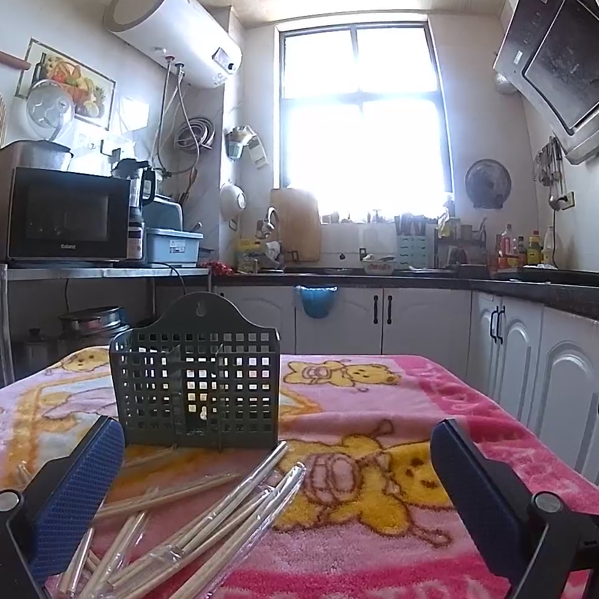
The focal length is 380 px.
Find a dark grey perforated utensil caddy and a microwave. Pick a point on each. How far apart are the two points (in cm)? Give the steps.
Dark grey perforated utensil caddy: pixel (195, 378), depth ≈ 37.5 cm
Microwave: pixel (31, 214), depth ≈ 83.8 cm
Gap in the image plane ≈ 68.0 cm
Depth gap = 83.8 - 37.5 = 46.3 cm
Distance = sqrt(gap in the image plane^2 + depth gap^2) = sqrt(68.0^2 + 46.3^2) = 82.3 cm
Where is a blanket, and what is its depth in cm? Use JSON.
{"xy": [368, 593], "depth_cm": 17.2}
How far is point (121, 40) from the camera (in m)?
1.458
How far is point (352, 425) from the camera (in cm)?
42.5
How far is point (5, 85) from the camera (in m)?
0.927
